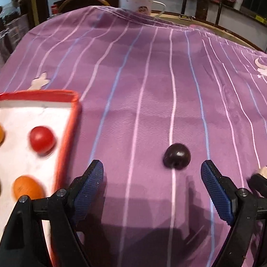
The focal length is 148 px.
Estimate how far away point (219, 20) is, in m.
1.141
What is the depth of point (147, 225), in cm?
11.3
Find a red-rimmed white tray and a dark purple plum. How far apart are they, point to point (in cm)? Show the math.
Red-rimmed white tray: at (32, 94), depth: about 16.0 cm
Dark purple plum: at (176, 156), depth: about 14.0 cm
Offset in the image plane: about 20.9 cm
Depth offset = 16.0 - 14.0 = 2.0 cm
Total distance = sqrt(offset in the image plane^2 + depth offset^2) = sqrt(20.9^2 + 2.0^2) = 21.0 cm
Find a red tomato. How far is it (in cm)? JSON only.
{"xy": [41, 139], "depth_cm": 12.5}
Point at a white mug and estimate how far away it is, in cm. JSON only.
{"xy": [137, 4], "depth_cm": 31.7}
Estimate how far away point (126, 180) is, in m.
0.138
